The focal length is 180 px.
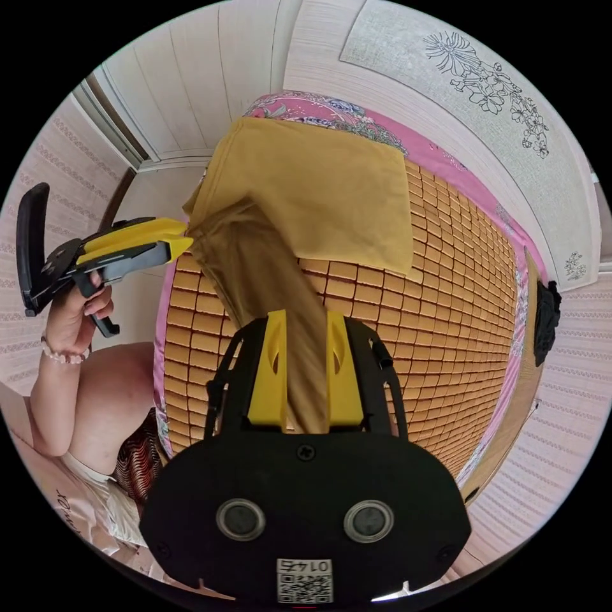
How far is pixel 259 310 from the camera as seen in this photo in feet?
0.811

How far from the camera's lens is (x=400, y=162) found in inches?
10.45

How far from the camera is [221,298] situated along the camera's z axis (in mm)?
241

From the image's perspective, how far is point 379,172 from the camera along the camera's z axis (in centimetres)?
25.5

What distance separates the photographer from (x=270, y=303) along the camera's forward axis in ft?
0.813

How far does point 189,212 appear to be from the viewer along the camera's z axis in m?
0.215
